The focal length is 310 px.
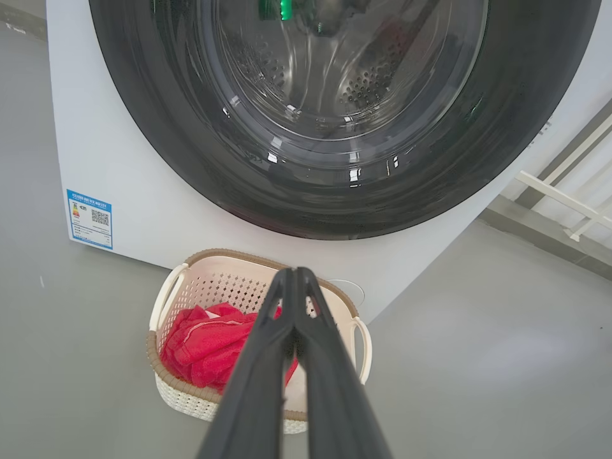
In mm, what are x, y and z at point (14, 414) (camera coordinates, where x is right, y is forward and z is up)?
(-347, 336, -220)

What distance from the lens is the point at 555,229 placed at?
57.14 inches

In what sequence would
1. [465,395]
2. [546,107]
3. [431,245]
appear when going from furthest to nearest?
1. [465,395]
2. [431,245]
3. [546,107]

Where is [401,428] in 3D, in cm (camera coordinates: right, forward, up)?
(18.5, 57.3, -38.6)

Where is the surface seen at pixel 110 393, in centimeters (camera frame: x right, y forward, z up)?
(-26.6, 40.0, -22.3)

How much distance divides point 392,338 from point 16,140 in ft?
3.017

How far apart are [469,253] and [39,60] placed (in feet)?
5.110

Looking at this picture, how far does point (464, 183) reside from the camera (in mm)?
395

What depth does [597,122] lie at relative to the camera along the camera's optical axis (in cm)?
118.4

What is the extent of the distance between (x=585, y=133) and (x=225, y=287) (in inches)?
59.61

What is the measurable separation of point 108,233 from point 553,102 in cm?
65.0

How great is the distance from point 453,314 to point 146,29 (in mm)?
974

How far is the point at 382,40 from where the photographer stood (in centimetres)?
37.2

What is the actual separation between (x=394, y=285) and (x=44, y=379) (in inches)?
20.90

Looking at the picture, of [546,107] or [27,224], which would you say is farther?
[27,224]

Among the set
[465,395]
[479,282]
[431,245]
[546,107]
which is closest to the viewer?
[546,107]

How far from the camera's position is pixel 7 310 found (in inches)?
16.04

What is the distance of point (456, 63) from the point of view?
361 millimetres

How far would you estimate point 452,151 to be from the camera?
0.402 metres

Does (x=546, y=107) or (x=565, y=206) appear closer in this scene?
(x=546, y=107)

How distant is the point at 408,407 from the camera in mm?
615

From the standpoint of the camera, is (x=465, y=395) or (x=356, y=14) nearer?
(x=356, y=14)

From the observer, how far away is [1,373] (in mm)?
357
